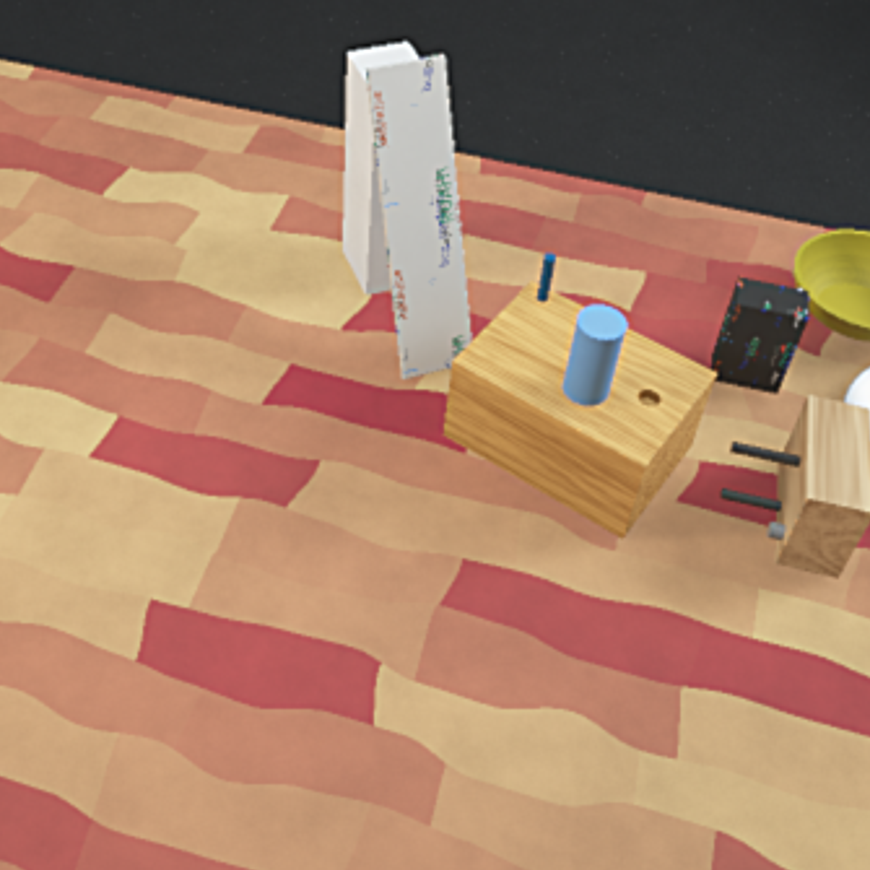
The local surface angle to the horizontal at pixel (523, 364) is 0 deg.
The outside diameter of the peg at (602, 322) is 0.027 m.
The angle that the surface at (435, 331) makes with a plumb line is 26 deg.
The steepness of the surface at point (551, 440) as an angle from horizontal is 90 deg.
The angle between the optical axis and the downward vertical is 40 deg.
